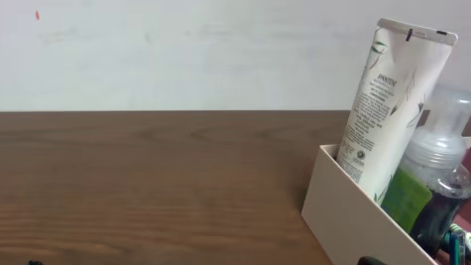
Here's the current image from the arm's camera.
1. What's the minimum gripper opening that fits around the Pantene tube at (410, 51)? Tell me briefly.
The Pantene tube at (410, 51): about 5.3 cm.
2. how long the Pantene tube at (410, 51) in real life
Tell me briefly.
It's 12.7 cm long.
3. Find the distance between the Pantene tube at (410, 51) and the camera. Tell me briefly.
It's about 23.7 cm away.
